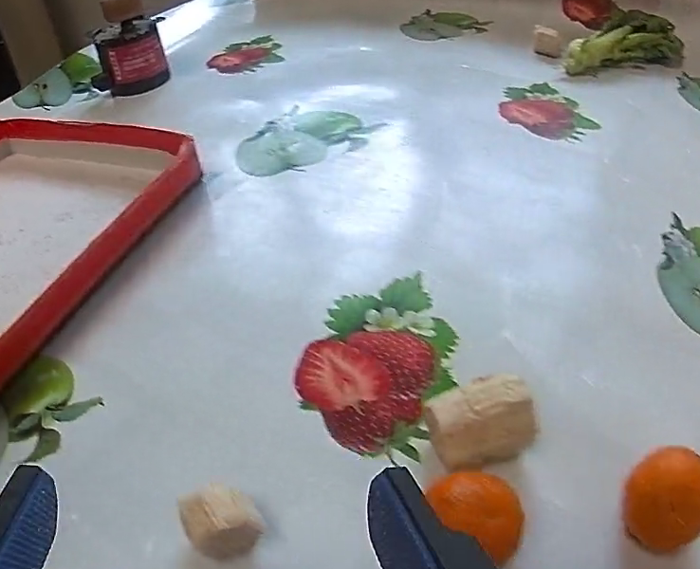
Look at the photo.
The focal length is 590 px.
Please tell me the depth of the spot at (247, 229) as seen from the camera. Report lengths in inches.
I'd say 12.2 inches.
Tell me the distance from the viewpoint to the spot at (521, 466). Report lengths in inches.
Looks like 8.1 inches.
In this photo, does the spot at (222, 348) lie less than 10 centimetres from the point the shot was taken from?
No
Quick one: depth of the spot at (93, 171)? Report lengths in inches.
It's roughly 14.4 inches from the lens.
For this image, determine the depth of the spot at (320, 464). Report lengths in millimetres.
It's roughly 208 millimetres from the lens.
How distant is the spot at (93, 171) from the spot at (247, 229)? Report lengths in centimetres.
Roughly 13.8 centimetres.
